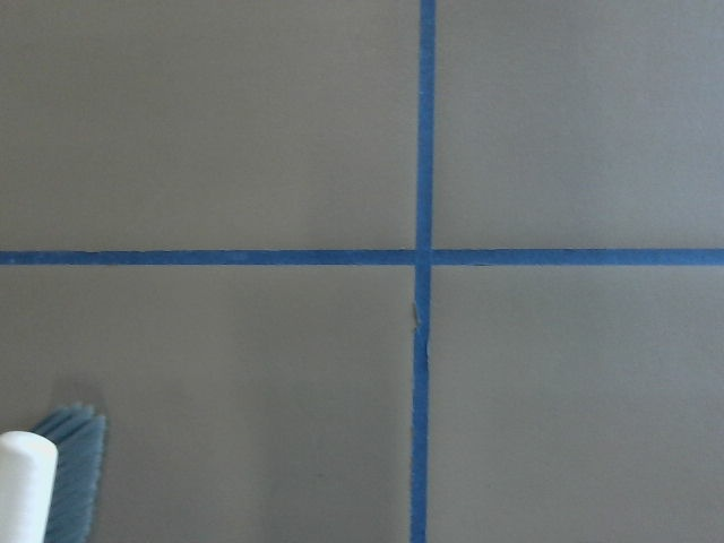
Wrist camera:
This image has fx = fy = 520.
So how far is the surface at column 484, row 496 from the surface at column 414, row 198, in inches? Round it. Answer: Roughly 7 in
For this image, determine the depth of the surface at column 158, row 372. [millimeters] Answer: Roughly 349 mm
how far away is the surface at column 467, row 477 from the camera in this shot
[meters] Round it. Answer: Roughly 0.32 m
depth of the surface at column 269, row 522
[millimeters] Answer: Roughly 334 mm
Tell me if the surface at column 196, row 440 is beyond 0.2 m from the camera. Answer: Yes
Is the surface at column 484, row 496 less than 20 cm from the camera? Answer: No
